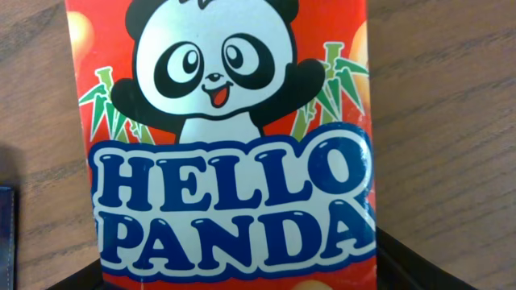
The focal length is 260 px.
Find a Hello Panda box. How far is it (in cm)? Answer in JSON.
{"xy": [222, 81], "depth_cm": 5.7}
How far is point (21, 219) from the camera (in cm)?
10.5
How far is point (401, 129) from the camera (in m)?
0.10
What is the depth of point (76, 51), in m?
0.06
